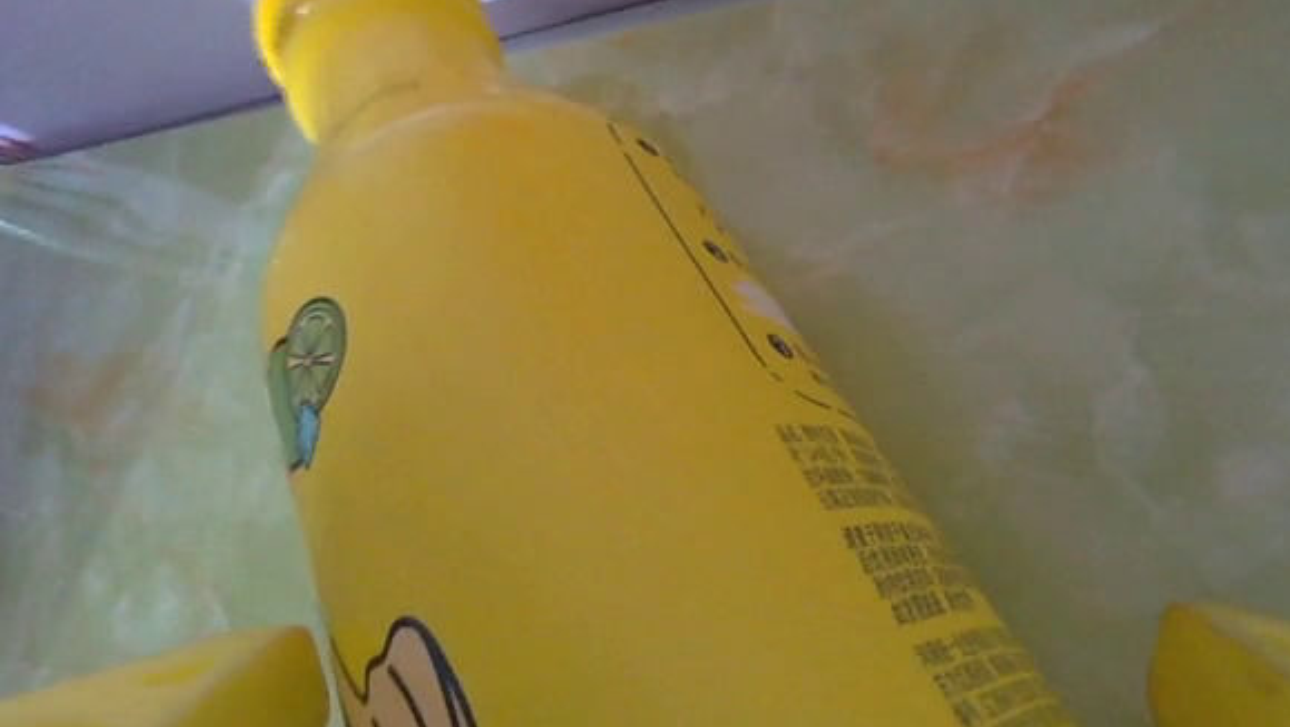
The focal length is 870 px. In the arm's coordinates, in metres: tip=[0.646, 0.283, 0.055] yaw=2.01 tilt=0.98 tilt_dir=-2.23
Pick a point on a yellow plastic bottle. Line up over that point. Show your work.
Yellow plastic bottle: pixel (647, 605)
Going straight down, the gripper lands at: (735, 658)
Offset right in the image ≈ 0.007 m, ignoring height (the point only appears left of the landing spot because of the viewpoint)
Offset up in the image ≈ 0.003 m
Image right, in the arm's axes = (cos(yaw), sin(yaw)) = (cos(2.01), sin(2.01)) = (-0.425, 0.905)
Image up, in the arm's axes = (-sin(yaw), cos(yaw)) = (-0.905, -0.425)
Move = offset right × image right + offset up × image up = 0.007 × (-0.425, 0.905) + 0.003 × (-0.905, -0.425) = (-0.006, 0.005) m
New position = tip + move = (0.646, 0.283) + (-0.006, 0.005) = (0.640, 0.288) m
Length of the move = √((-0.006)² + 0.005²) = 0.008 m
Lined up already (within 0.02 m)? 0.008 < 0.02, so yes
